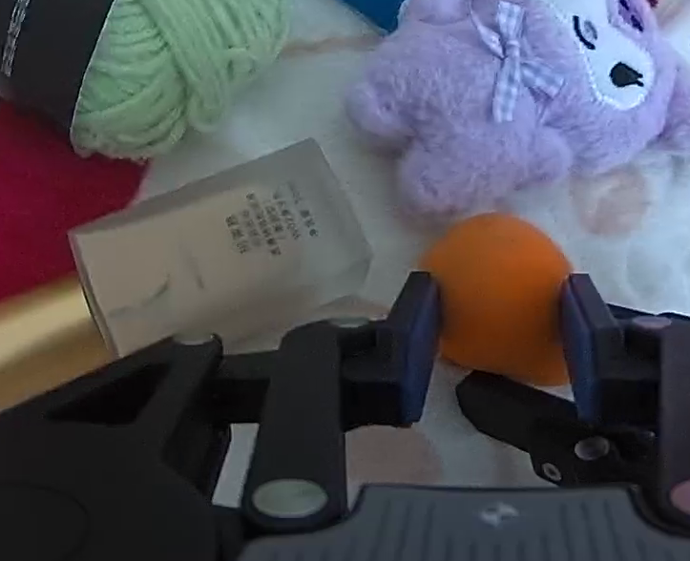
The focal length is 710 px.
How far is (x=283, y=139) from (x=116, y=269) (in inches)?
2.54

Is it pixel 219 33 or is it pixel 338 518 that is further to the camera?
pixel 219 33

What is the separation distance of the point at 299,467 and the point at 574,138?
141mm

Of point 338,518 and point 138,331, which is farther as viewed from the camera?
point 138,331

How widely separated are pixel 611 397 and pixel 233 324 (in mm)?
88

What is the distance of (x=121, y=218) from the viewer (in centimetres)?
15.6

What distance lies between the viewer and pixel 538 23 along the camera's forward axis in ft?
0.570

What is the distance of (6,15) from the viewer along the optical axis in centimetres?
13.7

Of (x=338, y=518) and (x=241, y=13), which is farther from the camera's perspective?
(x=241, y=13)

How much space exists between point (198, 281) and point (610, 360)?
0.089 m

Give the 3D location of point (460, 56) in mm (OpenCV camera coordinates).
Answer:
(28, -55, 169)

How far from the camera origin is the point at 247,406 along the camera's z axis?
100mm

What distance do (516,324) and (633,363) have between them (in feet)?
0.145

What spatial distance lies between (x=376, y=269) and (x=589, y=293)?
0.227 ft

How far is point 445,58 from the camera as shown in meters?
0.169

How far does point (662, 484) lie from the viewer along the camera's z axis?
0.207ft

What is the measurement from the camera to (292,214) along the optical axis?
160mm

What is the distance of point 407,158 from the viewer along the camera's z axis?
17.7 cm

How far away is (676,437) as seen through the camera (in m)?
0.071

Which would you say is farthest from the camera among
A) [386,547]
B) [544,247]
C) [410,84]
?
[410,84]

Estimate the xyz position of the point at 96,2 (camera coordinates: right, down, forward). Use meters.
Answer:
(-0.053, -0.053, 0.133)

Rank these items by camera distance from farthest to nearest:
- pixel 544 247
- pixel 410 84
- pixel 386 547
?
pixel 410 84
pixel 544 247
pixel 386 547

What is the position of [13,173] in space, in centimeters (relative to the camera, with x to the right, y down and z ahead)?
(-9.2, -2.4, 17.9)
